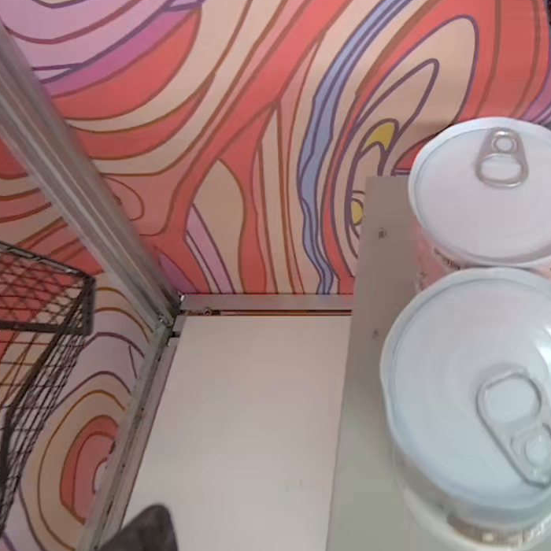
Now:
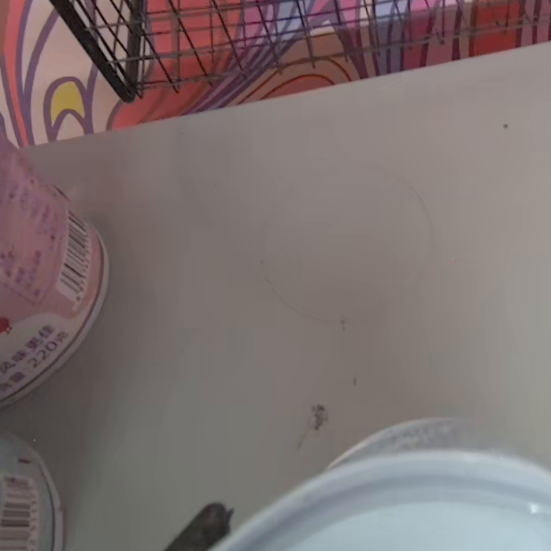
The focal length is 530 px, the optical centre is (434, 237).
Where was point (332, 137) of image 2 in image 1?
out of view
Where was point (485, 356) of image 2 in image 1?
out of view
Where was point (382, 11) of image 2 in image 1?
out of view
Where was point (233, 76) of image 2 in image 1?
hidden
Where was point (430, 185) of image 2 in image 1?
out of view
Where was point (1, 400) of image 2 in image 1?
hidden
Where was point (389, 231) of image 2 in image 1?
out of view
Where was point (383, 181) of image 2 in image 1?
out of view
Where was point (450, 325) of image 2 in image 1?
out of view
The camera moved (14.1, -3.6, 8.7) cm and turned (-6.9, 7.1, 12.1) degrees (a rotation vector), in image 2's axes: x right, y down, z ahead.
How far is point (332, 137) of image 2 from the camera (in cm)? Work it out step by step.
Match in image 1: out of view, so can't triangulate
Estimated depth ≈ 21.0 cm
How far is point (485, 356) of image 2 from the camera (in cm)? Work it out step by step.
Match in image 1: out of view, so can't triangulate
Estimated depth ≈ 16.4 cm
